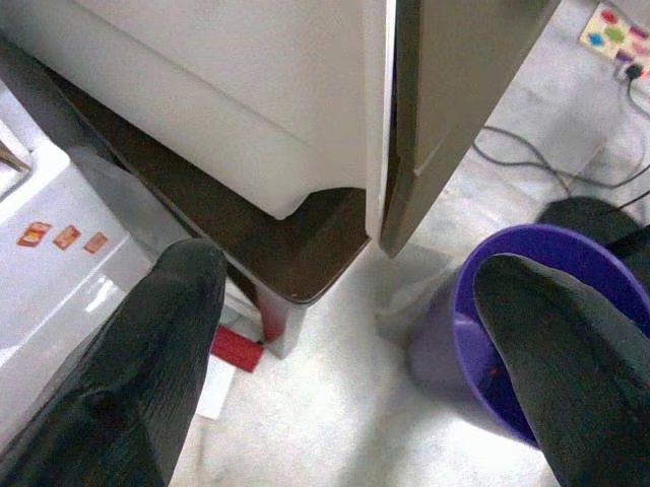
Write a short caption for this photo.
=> Two dark gripper fingers reach down over a pale floor beside a purple bin and dark brown furniture.
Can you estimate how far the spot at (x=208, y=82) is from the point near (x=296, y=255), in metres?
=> 0.182m
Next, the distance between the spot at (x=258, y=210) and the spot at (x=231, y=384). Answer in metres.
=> 0.446m
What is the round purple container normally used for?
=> Holding rubbish or other items
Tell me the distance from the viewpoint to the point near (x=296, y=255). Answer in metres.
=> 0.349m
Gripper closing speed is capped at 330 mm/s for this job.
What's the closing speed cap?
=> 330 mm/s
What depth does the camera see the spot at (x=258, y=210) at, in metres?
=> 0.357m
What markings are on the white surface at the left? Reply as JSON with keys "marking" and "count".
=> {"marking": "small orange stickers or labels", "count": 3}
